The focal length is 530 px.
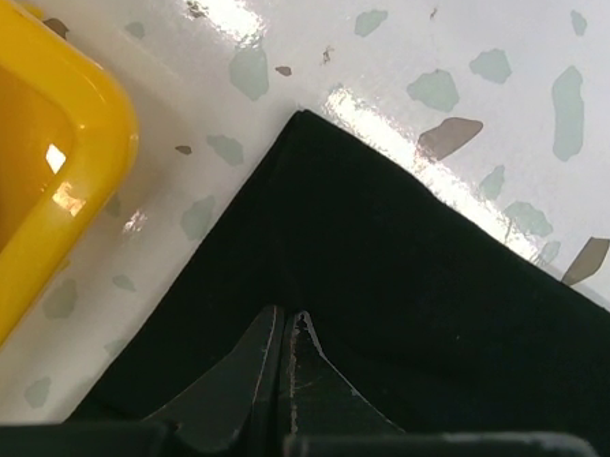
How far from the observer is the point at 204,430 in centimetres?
7.1

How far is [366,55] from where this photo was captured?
17.5 centimetres

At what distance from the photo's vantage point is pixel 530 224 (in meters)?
0.19

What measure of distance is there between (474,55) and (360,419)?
0.14 m

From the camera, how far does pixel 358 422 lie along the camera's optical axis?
7.5 centimetres

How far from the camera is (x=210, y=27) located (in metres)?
0.17

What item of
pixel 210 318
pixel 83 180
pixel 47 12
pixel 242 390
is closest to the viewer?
pixel 242 390

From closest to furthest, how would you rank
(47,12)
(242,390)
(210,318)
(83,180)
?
(242,390)
(83,180)
(47,12)
(210,318)

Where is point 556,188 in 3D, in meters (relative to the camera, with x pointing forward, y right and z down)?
(0.190, 0.091, -0.014)

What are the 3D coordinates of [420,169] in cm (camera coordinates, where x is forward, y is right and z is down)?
(18.5, 4.0, -2.0)

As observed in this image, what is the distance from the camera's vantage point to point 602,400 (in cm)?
21.5

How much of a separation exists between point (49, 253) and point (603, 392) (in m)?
0.21

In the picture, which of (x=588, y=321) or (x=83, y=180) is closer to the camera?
(x=83, y=180)

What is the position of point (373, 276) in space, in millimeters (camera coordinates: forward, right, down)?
(195, 25, 18)

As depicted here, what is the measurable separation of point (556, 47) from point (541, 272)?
8.0cm

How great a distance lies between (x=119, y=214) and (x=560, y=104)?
0.514ft

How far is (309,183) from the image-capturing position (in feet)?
0.60

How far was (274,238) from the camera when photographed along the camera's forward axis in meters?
0.19

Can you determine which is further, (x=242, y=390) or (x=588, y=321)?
(x=588, y=321)

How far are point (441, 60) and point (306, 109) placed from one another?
4.8 cm

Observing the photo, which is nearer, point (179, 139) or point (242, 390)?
point (242, 390)

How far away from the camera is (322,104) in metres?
0.18

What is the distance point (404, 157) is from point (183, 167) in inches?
2.97
